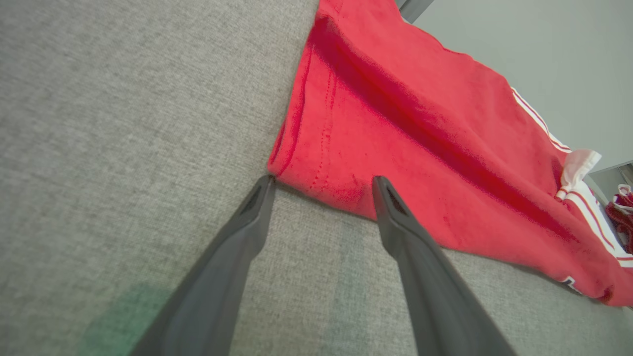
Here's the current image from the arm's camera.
The spot at pixel column 87, row 266 has a depth from the camera of 6.7 centimeters.
The range from the camera to the spot at pixel column 200, row 69 is 10.6 centimeters.
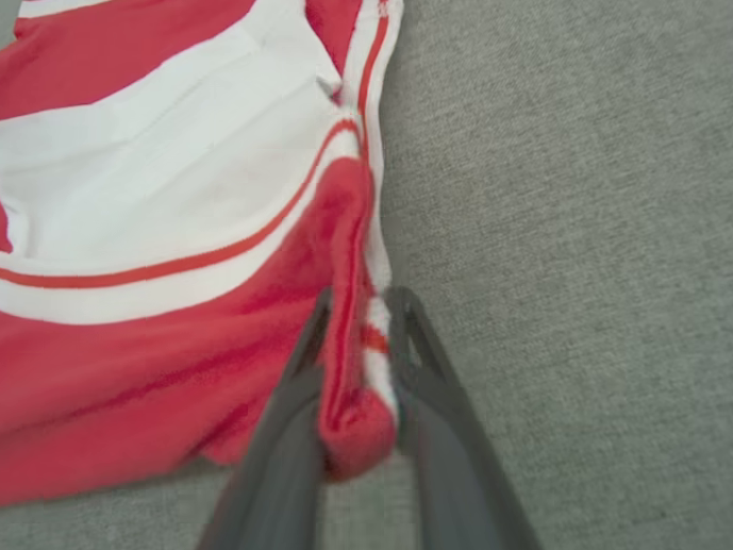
The spot at pixel column 395, row 260 has a depth from the camera of 14.4 centimeters.
The range from the camera to the spot at pixel column 44, row 302 is 17.2 centimeters.
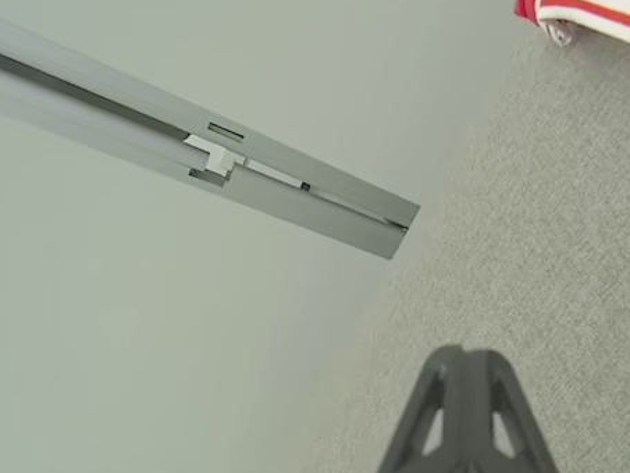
The spot at pixel column 107, row 274 has a depth from the camera of 81.1 centimeters.
The range from the camera to the spot at pixel column 231, row 411 is 90.3 centimeters.
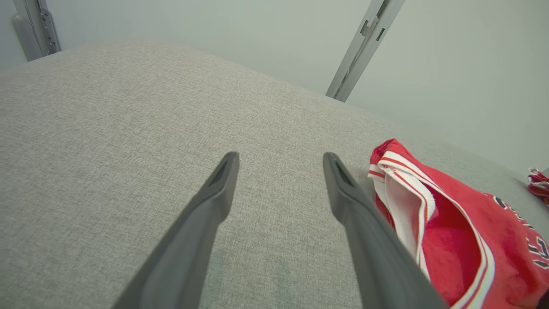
The spot at pixel column 464, row 15 has a depth from the camera of 54.4 centimeters.
The range from the camera to the spot at pixel column 412, row 139 is 38.2 centimeters.
